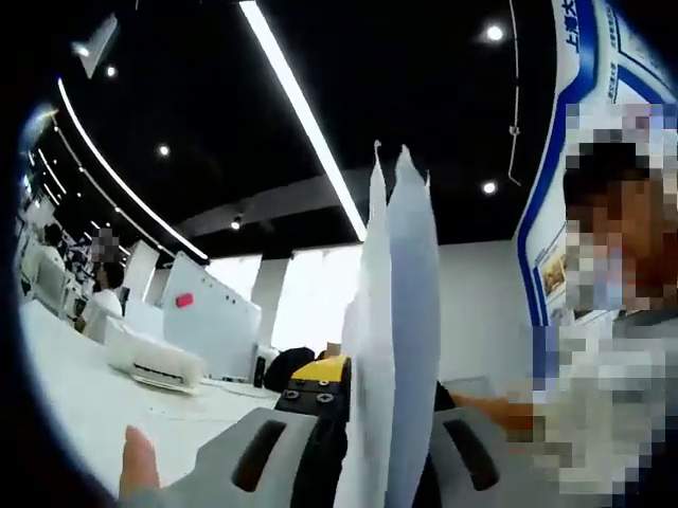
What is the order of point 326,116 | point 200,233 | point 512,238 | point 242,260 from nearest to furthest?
1. point 326,116
2. point 512,238
3. point 200,233
4. point 242,260

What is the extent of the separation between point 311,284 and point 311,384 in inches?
131.95

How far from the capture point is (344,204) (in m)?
2.467

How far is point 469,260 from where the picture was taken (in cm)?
279.5

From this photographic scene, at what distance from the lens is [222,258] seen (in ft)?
13.502

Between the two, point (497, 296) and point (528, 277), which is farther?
point (497, 296)

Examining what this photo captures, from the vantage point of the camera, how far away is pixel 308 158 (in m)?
2.227

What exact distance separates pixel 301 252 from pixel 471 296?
2760mm

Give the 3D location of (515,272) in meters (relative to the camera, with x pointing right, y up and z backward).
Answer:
(2.104, -0.233, -2.451)

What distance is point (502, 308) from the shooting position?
2.287 meters

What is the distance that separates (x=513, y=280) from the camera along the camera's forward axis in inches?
94.65

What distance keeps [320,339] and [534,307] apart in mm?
2716

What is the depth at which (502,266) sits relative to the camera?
2572 millimetres

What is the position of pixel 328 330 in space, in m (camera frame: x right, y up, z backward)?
(-0.395, -1.018, -2.873)

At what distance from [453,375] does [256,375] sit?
6.695 ft

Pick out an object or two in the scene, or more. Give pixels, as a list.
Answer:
- white table (74, 396)
- white printer (149, 361)

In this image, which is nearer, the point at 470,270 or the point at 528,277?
the point at 528,277

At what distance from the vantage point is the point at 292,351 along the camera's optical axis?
1465mm
